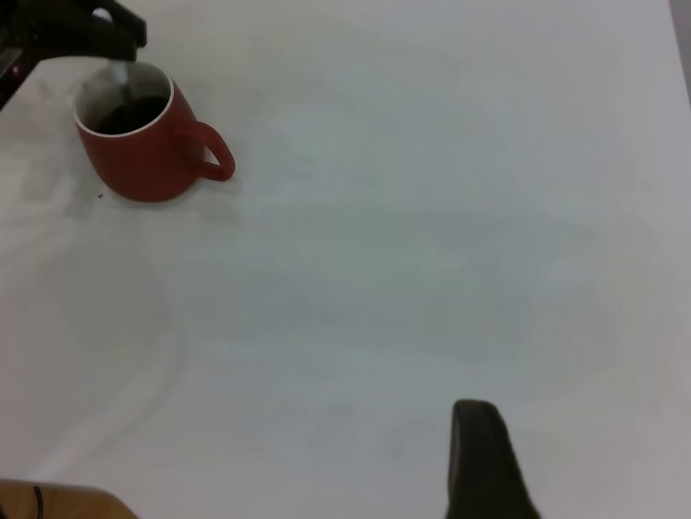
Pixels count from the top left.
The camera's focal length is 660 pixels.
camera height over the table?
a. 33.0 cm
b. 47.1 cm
b
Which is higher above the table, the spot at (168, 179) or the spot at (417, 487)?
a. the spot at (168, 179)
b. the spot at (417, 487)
a
